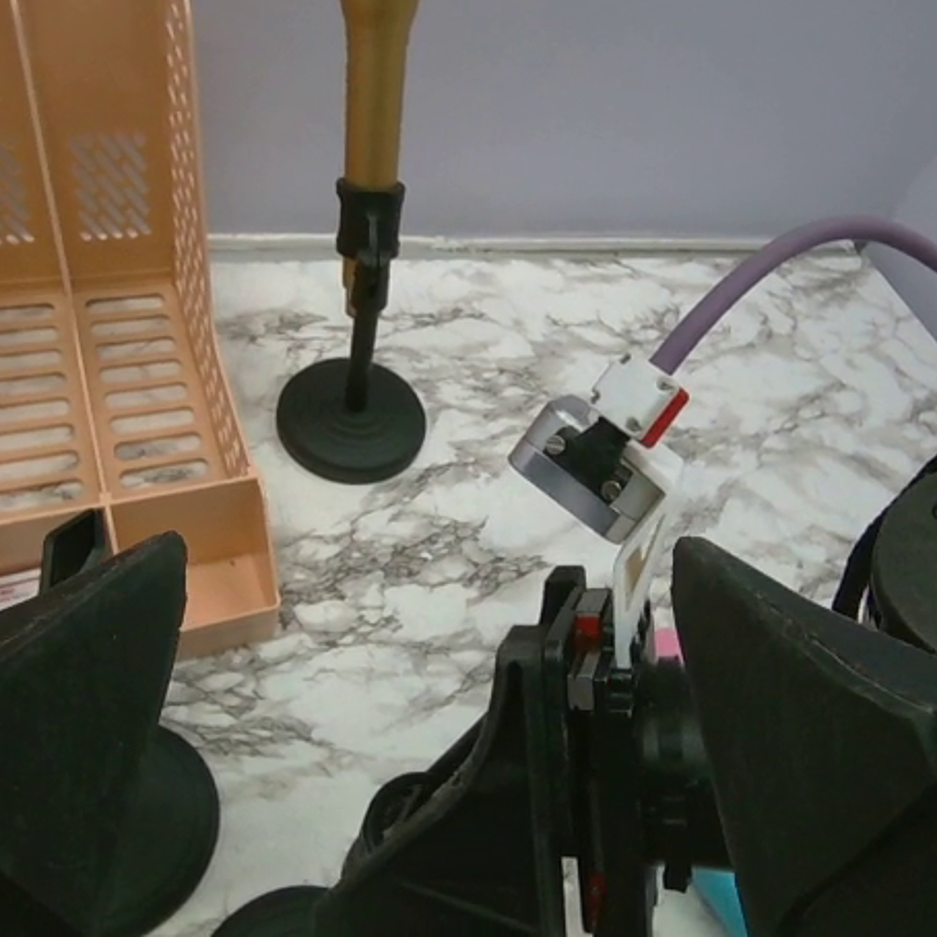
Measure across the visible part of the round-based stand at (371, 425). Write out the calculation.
Physical size ≈ 11.1 cm
Endpoints: (276, 408), (425, 436)
Size in pixels = sqrt((425 - 276)^2 + (436 - 408)^2) = 152 px
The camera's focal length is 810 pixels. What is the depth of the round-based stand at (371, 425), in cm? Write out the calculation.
Depth = focal length * physical size / size in pixels = 810 * 11.1 / 152 = 59.2 cm
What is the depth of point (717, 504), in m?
0.662
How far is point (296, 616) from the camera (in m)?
0.515
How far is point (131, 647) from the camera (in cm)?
12.2
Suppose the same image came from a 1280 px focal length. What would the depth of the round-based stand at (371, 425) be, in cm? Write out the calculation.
Depth = focal length * physical size / size in pixels = 1280 * 11.1 / 152 = 93.5 cm
